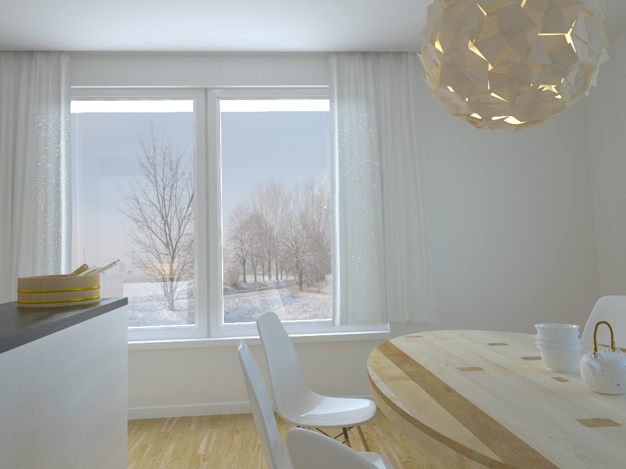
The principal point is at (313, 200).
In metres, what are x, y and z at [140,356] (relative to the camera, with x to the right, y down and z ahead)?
(-1.26, 1.14, 3.95)

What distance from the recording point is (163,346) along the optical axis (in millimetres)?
3920

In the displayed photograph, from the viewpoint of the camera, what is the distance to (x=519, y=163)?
4.33m

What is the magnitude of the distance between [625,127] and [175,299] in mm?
3562

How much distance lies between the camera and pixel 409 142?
421 centimetres

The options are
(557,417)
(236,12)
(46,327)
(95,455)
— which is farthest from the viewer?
(236,12)

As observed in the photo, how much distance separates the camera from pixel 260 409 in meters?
1.52

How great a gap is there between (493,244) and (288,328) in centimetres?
173

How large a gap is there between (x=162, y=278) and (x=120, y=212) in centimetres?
60

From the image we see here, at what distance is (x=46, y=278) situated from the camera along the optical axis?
2548 millimetres

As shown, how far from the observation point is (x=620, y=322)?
276 cm

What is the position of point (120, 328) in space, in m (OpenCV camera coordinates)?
(-1.01, 0.67, 2.82)

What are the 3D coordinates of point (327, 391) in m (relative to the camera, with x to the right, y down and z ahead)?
(0.11, 1.43, 4.04)

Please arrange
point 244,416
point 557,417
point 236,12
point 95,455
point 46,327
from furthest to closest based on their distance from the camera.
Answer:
1. point 244,416
2. point 236,12
3. point 95,455
4. point 46,327
5. point 557,417

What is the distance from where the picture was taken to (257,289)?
163 inches

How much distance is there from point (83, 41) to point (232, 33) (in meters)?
1.07

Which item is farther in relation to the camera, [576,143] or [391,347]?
[576,143]

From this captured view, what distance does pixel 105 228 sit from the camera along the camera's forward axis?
4102mm

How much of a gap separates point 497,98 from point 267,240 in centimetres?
269

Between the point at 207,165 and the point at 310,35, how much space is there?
50.0 inches

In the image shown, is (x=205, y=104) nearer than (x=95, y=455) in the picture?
No

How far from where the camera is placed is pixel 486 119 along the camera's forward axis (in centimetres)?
190

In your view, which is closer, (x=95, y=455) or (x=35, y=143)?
(x=95, y=455)
